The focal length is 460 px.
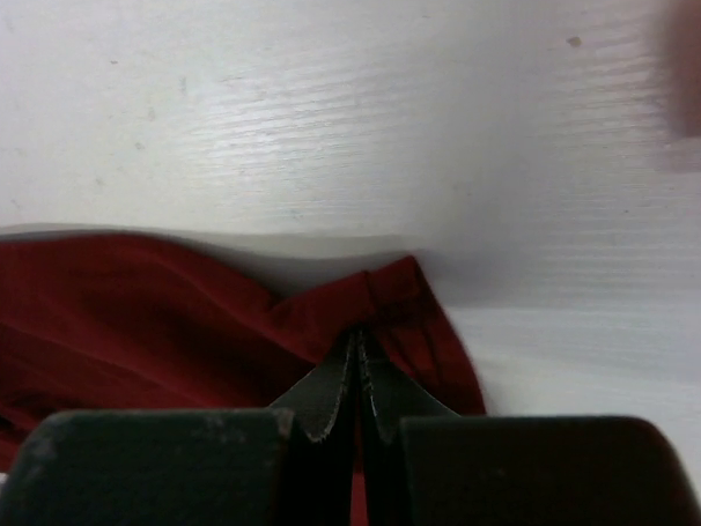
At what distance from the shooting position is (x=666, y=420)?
0.152 meters

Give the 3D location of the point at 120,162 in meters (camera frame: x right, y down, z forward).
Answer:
(-0.071, -0.031, 0.141)

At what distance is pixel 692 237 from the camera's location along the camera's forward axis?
0.341ft

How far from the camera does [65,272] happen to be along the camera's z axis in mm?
175

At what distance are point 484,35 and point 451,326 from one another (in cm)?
8.9

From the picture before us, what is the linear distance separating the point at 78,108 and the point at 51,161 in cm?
2.9

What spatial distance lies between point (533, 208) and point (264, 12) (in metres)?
0.077

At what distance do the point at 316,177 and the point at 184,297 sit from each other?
0.078 m

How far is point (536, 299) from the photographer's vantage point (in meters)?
0.131

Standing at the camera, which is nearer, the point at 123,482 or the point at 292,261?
the point at 123,482

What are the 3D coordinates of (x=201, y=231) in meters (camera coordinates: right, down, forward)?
(-0.049, -0.010, 0.152)

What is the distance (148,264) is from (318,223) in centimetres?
7.0

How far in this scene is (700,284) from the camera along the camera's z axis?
0.112 m

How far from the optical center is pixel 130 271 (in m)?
0.168

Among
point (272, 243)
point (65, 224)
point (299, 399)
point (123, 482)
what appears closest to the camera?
point (123, 482)

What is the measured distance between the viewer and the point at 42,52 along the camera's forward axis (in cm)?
12.2

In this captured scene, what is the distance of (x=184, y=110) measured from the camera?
0.397ft

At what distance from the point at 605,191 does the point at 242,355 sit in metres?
0.134

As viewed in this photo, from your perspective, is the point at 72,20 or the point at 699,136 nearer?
the point at 699,136

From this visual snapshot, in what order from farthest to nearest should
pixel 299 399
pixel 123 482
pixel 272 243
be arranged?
pixel 272 243 → pixel 299 399 → pixel 123 482

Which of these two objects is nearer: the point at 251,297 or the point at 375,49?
the point at 375,49

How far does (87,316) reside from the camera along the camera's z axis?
0.591 ft

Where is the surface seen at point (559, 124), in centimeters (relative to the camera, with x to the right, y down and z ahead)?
(4.5, -3.0, 9.6)
